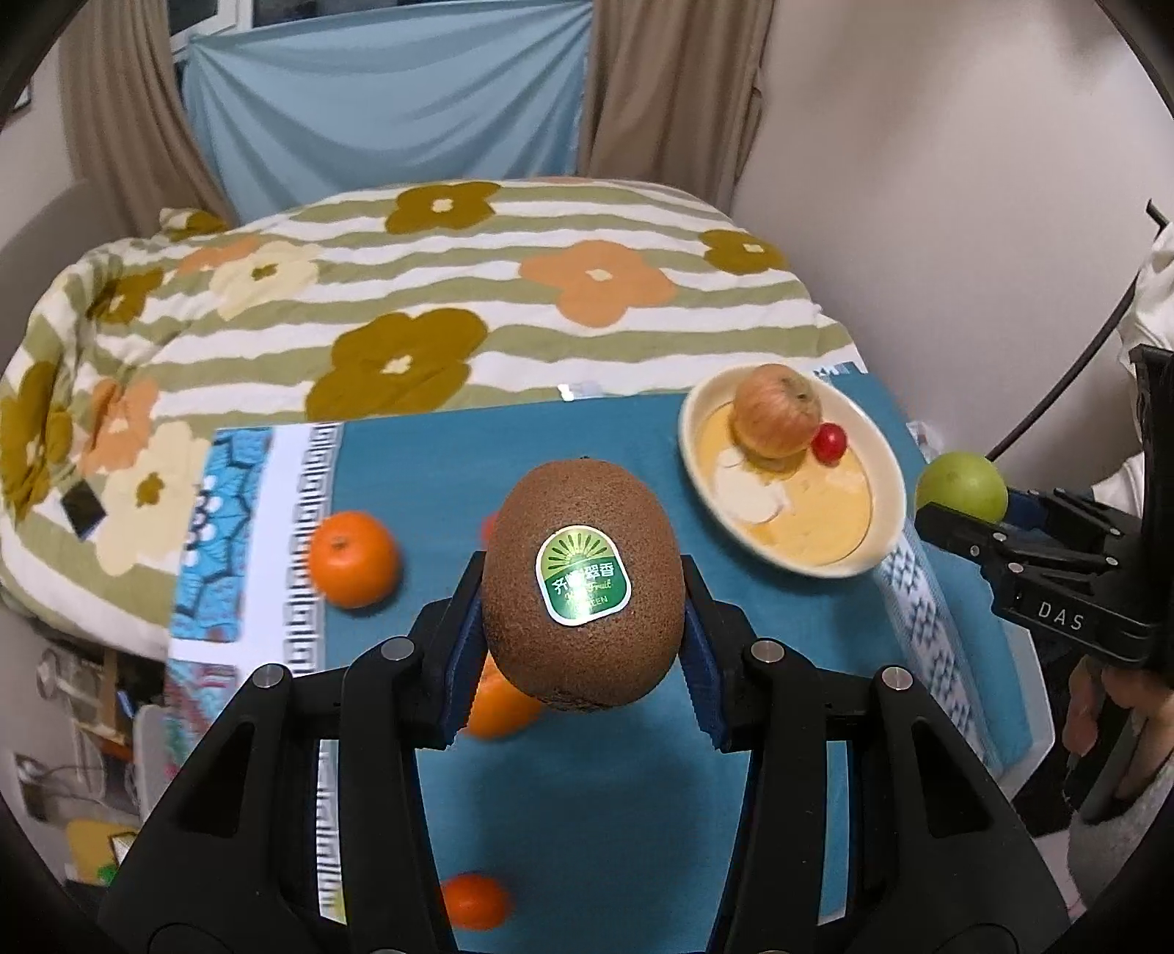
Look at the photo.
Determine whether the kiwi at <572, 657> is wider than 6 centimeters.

no

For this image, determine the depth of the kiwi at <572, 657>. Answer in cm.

approximately 8.1 centimeters

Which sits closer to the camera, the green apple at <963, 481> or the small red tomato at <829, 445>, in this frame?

the green apple

